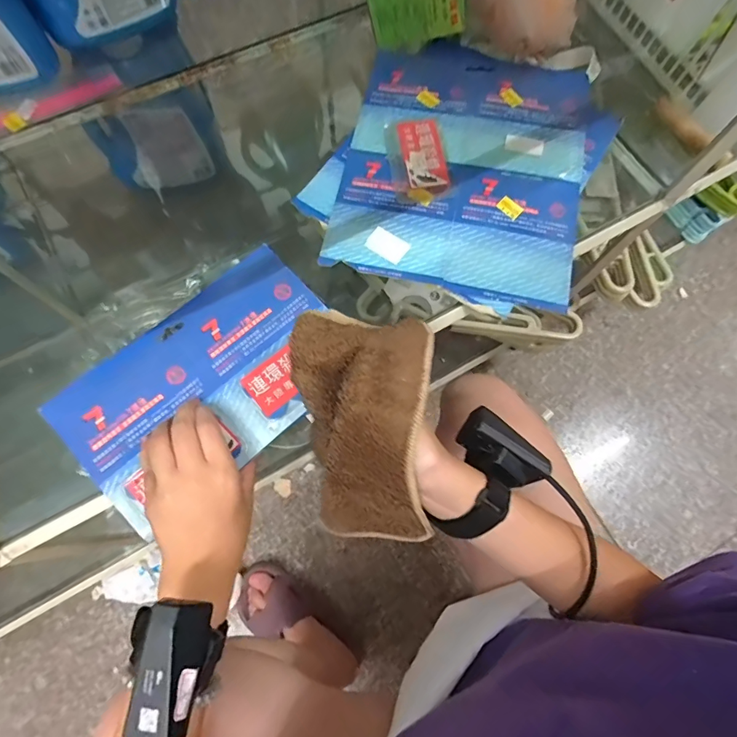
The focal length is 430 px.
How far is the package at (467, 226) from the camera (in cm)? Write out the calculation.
Opposite edges: (330, 214), (572, 250)
Physical size ≈ 24.0 cm
Size in the image = √((572 − 330)² + (250 − 214)²) = 245 px
Distance from the camera = focal length × physical size / size in the image = 430 × 24.0 / 245 = 42.1 cm
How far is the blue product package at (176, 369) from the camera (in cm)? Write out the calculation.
Opposite edges: (90, 478), (317, 297)
Physical size ≈ 25.2 cm
Size in the image = √((317 − 90)² + (478 − 297)²) = 290 px
Distance from the camera = focal length × physical size / size in the image = 430 × 25.2 / 290 = 37.4 cm
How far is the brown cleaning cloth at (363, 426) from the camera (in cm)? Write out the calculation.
Opposite edges: (360, 321), (357, 537)
Physical size ≈ 17.5 cm
Size in the image = √((360 − 357)² + (537 − 321)²) = 216 px
Distance from the camera = focal length × physical size / size in the image = 430 × 17.5 / 216 = 34.8 cm
